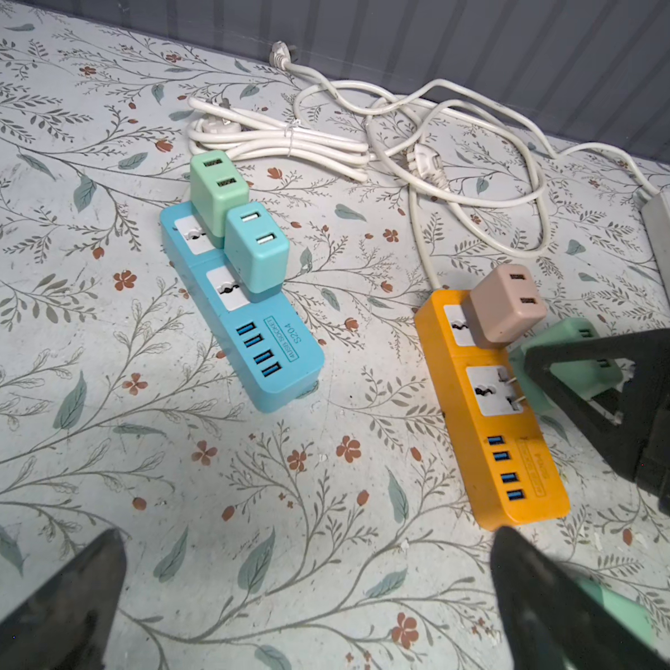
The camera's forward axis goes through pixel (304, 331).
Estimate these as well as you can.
> Give me the position of the beige plug, taking the gripper's closed fingertip point as the reference, in inches along the camera axes (x right, y down, z forward).
(5.1, -2.6, 6.0)
> vector from the fingertips to the orange power strip, camera axes (x right, y down, z forward), in inches?
(5.1, 1.5, 5.3)
